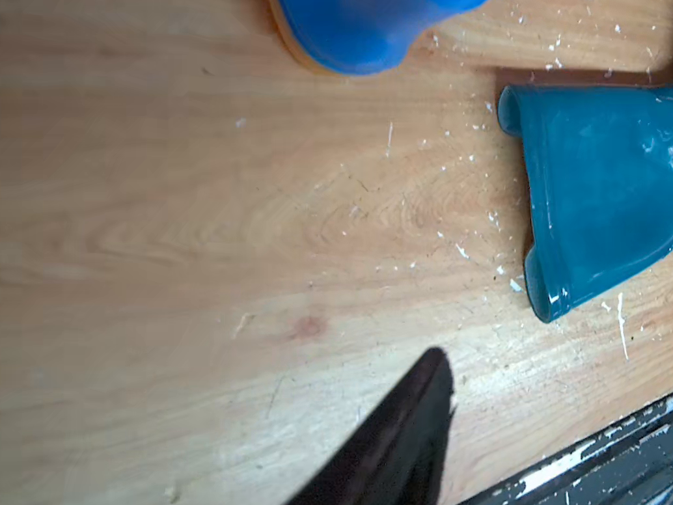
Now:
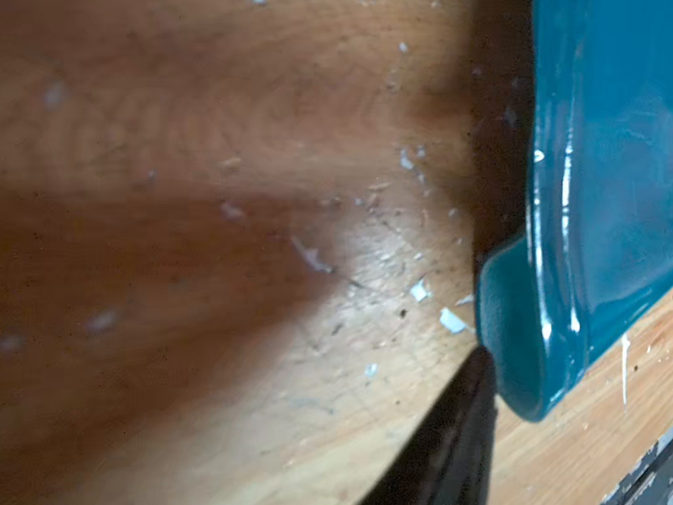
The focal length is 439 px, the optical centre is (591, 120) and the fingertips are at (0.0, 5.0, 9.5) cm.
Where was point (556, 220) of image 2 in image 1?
[546, 236]
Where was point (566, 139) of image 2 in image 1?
[546, 199]
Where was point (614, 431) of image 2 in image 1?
[622, 374]
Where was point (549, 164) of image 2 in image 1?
[538, 210]
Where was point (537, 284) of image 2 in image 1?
[541, 266]
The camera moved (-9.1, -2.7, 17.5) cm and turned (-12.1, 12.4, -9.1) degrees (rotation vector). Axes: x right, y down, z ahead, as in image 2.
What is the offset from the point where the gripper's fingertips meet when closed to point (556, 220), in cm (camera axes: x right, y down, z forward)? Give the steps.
In image 1: (546, 236)
Lens distortion: small
Without the rotation = (546, 236) rotated by (12.1, -12.4, 9.1) degrees = (438, 128)
Disparity in x = 438 - 556 = -118 px
Pixels from centre = 438 - 591 = -153 px
Depth = (focal length * move right - pixels from centre * move ahead) / disparity = (439 * (-9.1) - (-153) * 17.5) / (-118) = (-3994.9 - (-2677.5)) / (-118) = -1317.4 / (-118) = 11.2 cm
Right of the camera = (x - centre x) * depth / focal length = (556 - 591) * 11.2 / 439 = -0.9 cm
Down from the camera = (y - centre y) * depth / focal length = (220 - 120) * 11.2 / 439 = 2.6 cm
From the fingertips = (right, down, depth) - fingertips = (-0.9, 2.6, 11.2) - (0.0, 5.0, 9.5) = (-0.9, -2.4, 1.7) cm
If I closed now, would that point be between the fingertips? no
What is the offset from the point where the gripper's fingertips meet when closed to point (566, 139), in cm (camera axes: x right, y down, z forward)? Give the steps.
In image 1: (546, 199)
Lens distortion: small
Without the rotation = (546, 199) rotated by (12.1, -12.4, 9.1) degrees = (443, 91)
Disparity in x = 443 - 566 = -123 px
Pixels from centre = 443 - 591 = -148 px
Depth = (focal length * move right - pixels from centre * move ahead) / disparity = (439 * (-9.1) - (-148) * 17.5) / (-123) = (-3994.9 - (-2590)) / (-123) = -1404.9 / (-123) = 11.4 cm
Right of the camera = (x - centre x) * depth / focal length = (566 - 591) * 11.4 / 439 = -0.6 cm
Down from the camera = (y - centre y) * depth / focal length = (139 - 120) * 11.4 / 439 = 0.5 cm
From the fingertips = (right, down, depth) - fingertips = (-0.6, 0.5, 11.4) - (0.0, 5.0, 9.5) = (-0.6, -4.5, 1.9) cm
If I closed now, would that point be between the fingertips? no
